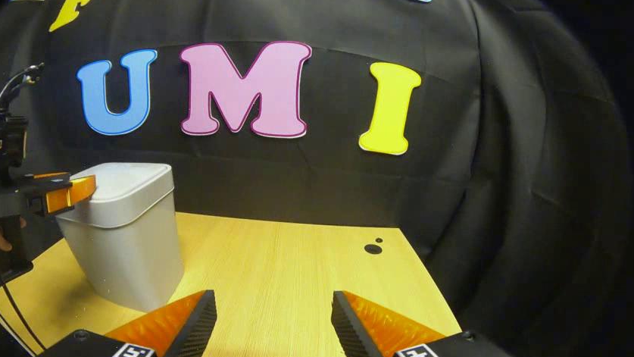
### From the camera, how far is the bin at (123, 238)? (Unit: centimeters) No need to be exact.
Around 27 cm.

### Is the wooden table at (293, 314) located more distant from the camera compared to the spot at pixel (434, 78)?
Nope

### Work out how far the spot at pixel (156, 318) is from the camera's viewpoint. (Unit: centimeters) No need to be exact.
I'd estimate 8 cm.

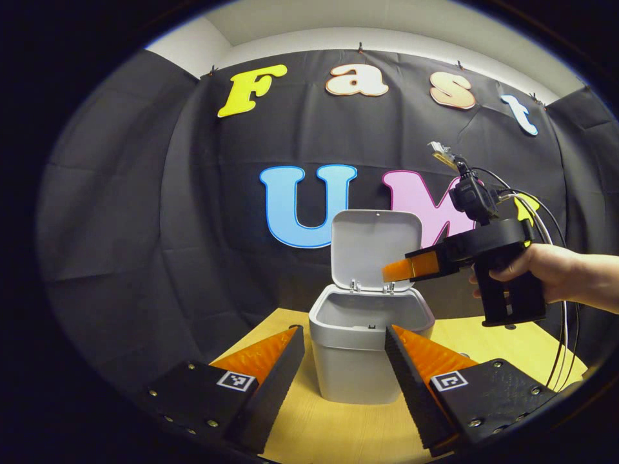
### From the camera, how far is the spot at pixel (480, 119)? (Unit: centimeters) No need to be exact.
Around 46 cm.

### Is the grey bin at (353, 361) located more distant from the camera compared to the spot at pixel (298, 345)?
Yep

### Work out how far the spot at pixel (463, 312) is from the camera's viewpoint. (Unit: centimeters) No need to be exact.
I'd estimate 60 cm.

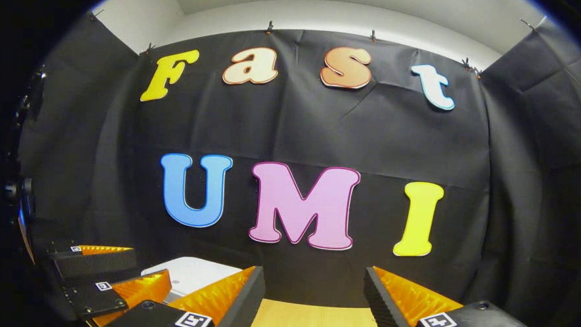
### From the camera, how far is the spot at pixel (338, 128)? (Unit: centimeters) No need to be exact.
Around 68 cm.

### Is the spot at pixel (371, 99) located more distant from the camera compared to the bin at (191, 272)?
Yep

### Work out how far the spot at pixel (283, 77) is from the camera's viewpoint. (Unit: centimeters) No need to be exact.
I'd estimate 74 cm.

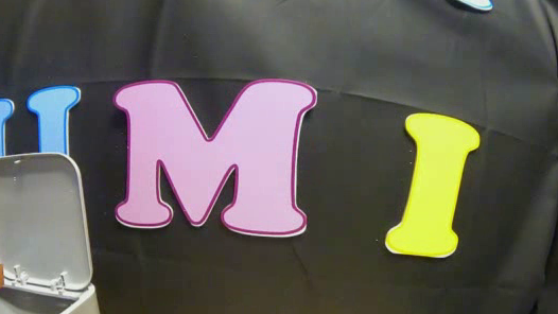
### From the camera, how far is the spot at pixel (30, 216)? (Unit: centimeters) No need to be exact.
Around 34 cm.

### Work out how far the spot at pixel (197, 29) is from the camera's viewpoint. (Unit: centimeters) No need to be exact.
I'd estimate 58 cm.

